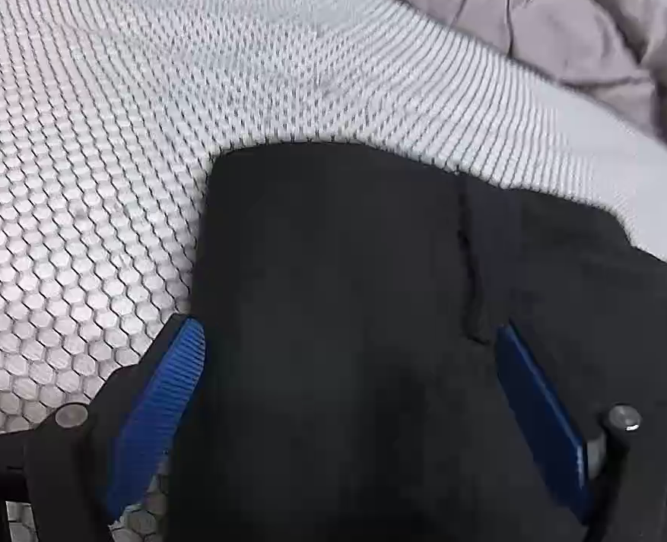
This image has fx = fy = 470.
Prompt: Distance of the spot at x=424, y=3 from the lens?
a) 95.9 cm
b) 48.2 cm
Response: b

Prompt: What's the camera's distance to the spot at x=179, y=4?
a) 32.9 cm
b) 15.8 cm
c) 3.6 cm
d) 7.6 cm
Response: a

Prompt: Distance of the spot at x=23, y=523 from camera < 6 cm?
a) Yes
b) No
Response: b

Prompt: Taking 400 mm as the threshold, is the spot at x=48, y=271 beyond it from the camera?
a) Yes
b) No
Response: b

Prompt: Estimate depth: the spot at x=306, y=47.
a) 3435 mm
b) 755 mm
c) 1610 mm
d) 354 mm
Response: d

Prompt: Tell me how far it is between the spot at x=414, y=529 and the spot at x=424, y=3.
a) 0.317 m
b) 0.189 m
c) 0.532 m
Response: c

